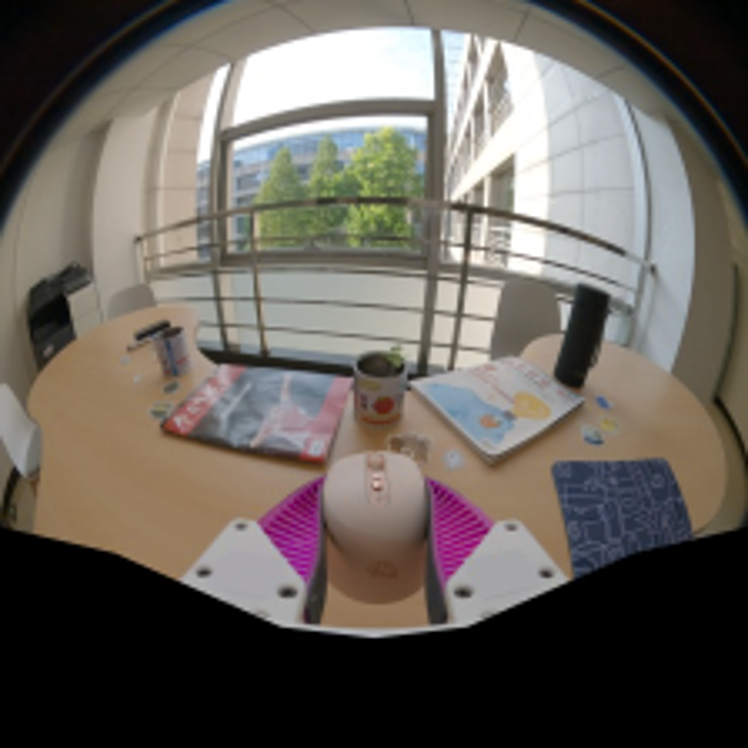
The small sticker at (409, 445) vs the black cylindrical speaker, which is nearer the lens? Comparing the small sticker at (409, 445) and the black cylindrical speaker, the smaller distance from the camera belongs to the small sticker.
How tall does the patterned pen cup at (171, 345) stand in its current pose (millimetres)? The patterned pen cup at (171, 345) stands 81 millimeters high.
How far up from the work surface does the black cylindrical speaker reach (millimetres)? The black cylindrical speaker stands 194 millimeters high.
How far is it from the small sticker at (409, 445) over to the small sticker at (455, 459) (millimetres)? The direct distance between the small sticker at (409, 445) and the small sticker at (455, 459) works out to 65 millimeters.
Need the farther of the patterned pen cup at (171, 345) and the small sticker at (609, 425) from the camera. Between the patterned pen cup at (171, 345) and the small sticker at (609, 425), the one lying at greater depth is the patterned pen cup.
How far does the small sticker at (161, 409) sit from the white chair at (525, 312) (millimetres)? The distance separating the white chair at (525, 312) and the small sticker at (161, 409) is roughly 1344 millimeters.
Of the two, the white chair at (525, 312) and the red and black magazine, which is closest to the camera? Looking at the white chair at (525, 312) and the red and black magazine, what sits nearer the lens is the red and black magazine.
